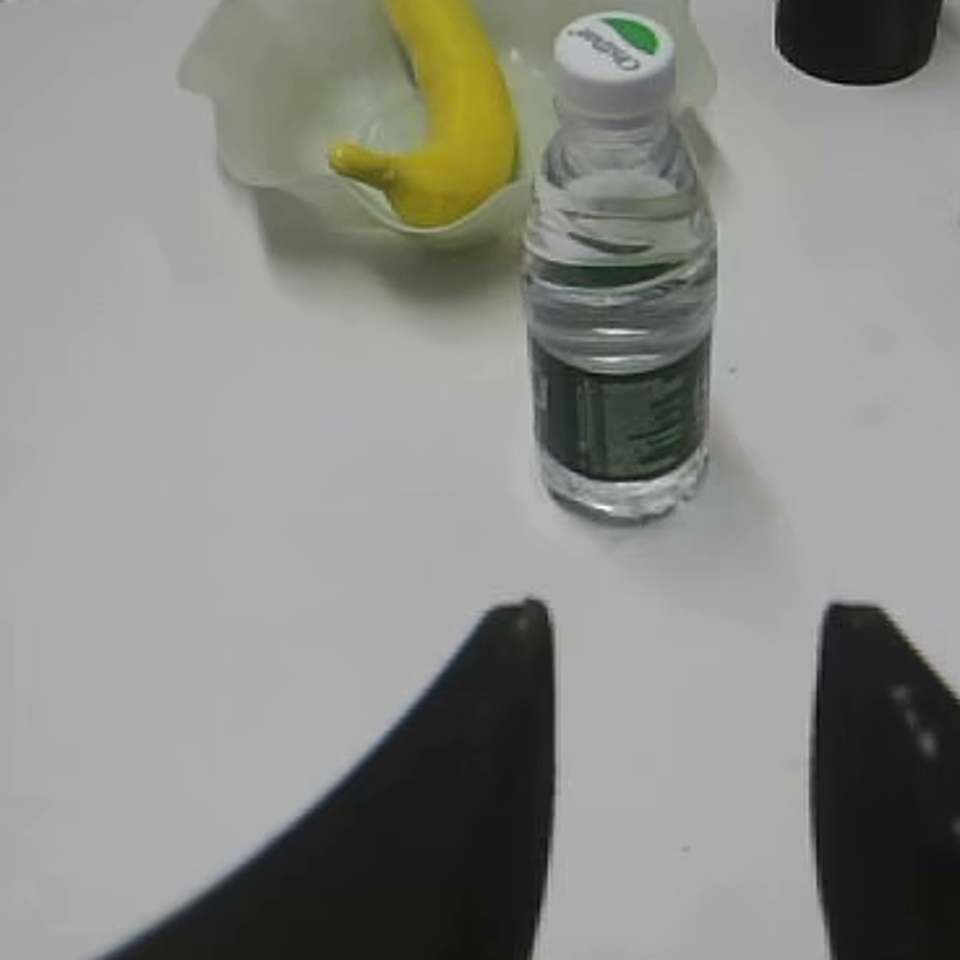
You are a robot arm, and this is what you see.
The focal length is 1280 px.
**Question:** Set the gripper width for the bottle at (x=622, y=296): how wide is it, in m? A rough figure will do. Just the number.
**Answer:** 0.05

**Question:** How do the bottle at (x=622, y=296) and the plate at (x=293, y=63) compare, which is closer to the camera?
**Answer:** bottle

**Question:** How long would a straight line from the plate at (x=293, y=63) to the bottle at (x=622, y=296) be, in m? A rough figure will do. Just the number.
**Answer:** 0.28

